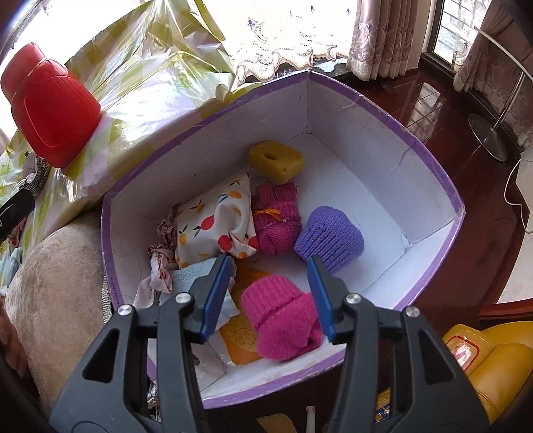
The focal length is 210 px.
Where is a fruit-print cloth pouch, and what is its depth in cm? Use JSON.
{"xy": [213, 223], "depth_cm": 20.1}
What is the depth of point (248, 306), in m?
0.173
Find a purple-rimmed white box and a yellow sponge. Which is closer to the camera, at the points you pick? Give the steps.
Purple-rimmed white box: at (433, 160), depth ≈ 14.4 cm
Yellow sponge: at (276, 163), depth ≈ 24.8 cm
Depths: 14.4 < 24.8
Closer: purple-rimmed white box
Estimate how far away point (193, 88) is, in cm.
18.5
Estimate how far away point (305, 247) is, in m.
0.201
